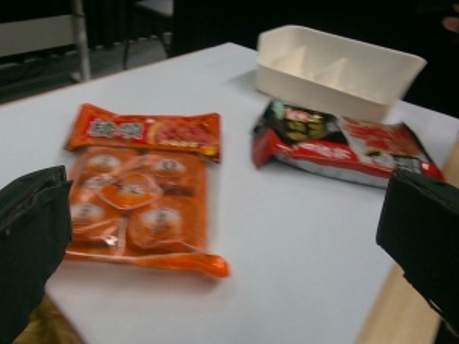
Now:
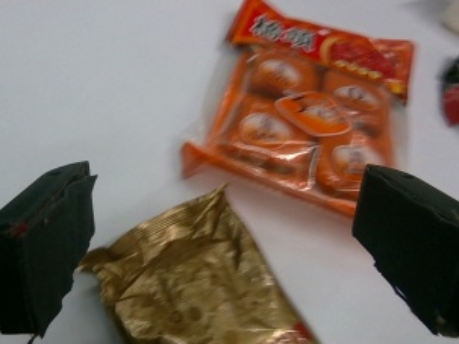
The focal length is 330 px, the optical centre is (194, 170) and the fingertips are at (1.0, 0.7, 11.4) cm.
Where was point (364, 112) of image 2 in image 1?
[175, 179]
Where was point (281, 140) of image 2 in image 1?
[93, 221]
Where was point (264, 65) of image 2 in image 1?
[91, 161]
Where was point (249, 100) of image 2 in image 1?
[75, 194]
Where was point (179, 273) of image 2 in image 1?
out of view
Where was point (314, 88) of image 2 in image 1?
[133, 169]
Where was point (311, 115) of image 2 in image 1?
[123, 194]
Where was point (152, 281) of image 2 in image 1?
out of view
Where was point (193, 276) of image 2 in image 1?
out of view
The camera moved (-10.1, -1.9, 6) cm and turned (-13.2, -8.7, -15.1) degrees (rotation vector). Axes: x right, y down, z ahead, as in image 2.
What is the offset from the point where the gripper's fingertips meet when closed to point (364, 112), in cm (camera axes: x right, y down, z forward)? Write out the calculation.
Same point in image 1: (175, 179)
Lens distortion: small
Corrected for the turn = (175, 179) rotated by (13.2, 8.7, 15.1) degrees = (233, 104)
Shift in x = 233 − 364 = -131 px
Pixels from centre = 233 − 194 = 39 px
Depth = (focal length × move right − pixels from centre × move ahead) / shift = (330 × (-10.1) − 39 × 6) / (-131) = (-3333 − 234) / (-131) = -3567 / (-131) = 27.2 cm
Right of the camera = (x − centre x) × depth / focal length = (364 − 194) × 27.2 / 330 = 14.0 cm
Down from the camera = (y − centre y) × depth / focal length = (112 − 170) × 27.2 / 330 = -4.8 cm
From the fingertips = (right, down, depth) − fingertips = (14.0, -4.8, 27.2) − (1.0, 0.7, 11.4) = (13.0, -5.5, 15.8) cm
Would the fingertips close on that exact spot? no
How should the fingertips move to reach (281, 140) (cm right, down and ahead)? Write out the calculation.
Same point in image 1: (93, 221)
Lens distortion: small
Corrected for the turn = (93, 221) rotated by (13.2, 8.7, 15.1) degrees = (146, 124)
Shift in x = 146 − 281 = -135 px
Pixels from centre = 146 − 194 = -48 px
Depth = (focal length × move right − pixels from centre × move ahead) / shift = (330 × (-10.1) − (-48) × 6) / (-135) = (-3333 − (-288)) / (-135) = -3045 / (-135) = 22.6 cm
Right of the camera = (x − centre x) × depth / focal length = (281 − 194) × 22.6 / 330 = 6.0 cm
Down from the camera = (y − centre y) × depth / focal length = (140 − 170) × 22.6 / 330 = -2.1 cm
From the fingertips = (right, down, depth) − fingertips = (6.0, -2.1, 22.6) − (1.0, 0.7, 11.4) = (5.0, -2.8, 11.2) cm
Would the fingertips close on that exact spot? no
